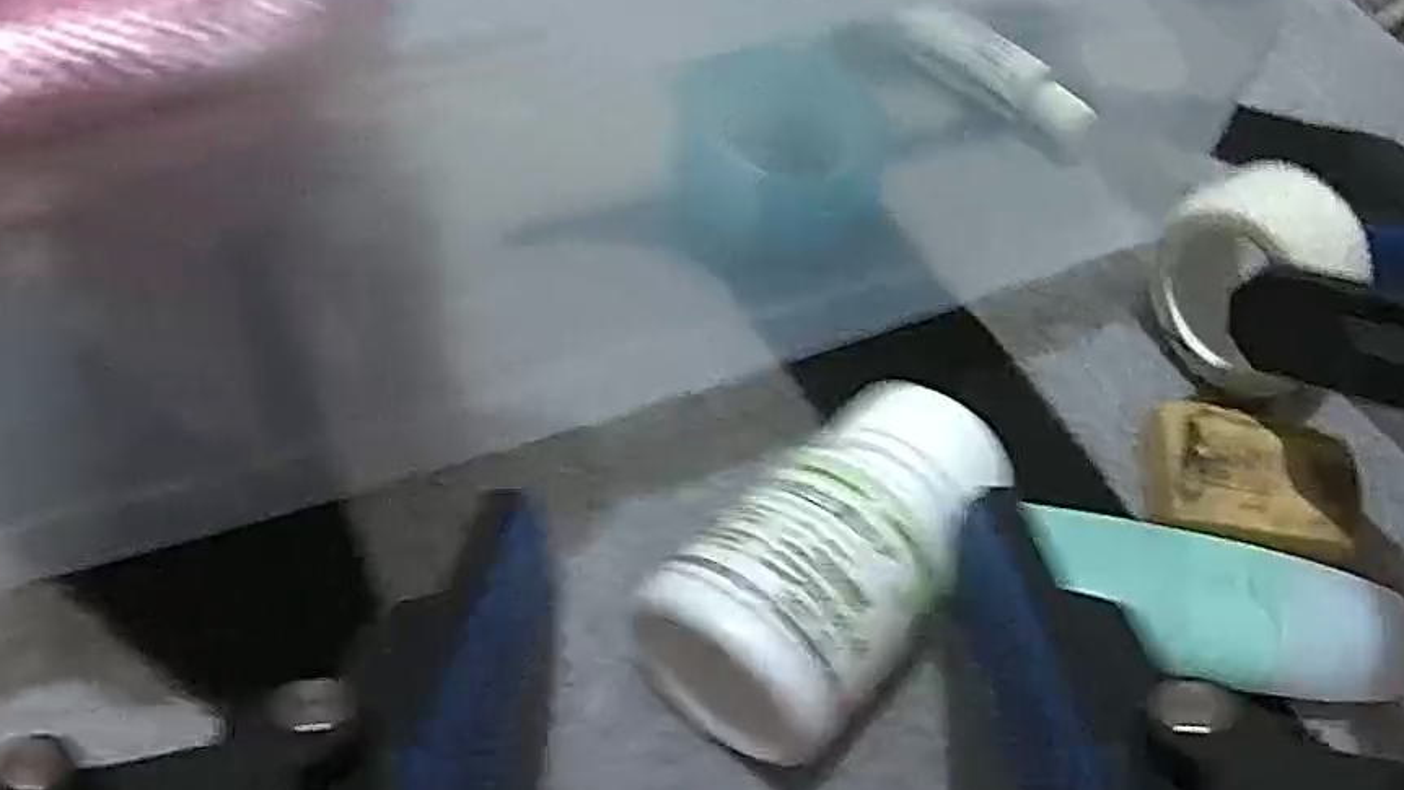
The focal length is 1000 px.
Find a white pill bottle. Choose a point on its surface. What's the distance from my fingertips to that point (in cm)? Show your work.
Where the fingertips would meet: at (754, 522), depth ≈ 13.1 cm
White pill bottle: at (769, 631), depth ≈ 10.3 cm
Forward = object depth - fingertip depth = 10.3 - 13.1 = -2.8 cm
Right of the fingertips ≈ 0.2 cm
Down from the fingertips ≈ 0.5 cm
Straight-line distance = √(forward² + right² + down²) = √((-2.8)² + 0.2² + 0.5²) = 2.9 cm
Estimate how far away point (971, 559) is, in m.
0.112
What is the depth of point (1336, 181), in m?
0.223
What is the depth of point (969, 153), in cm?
14.3
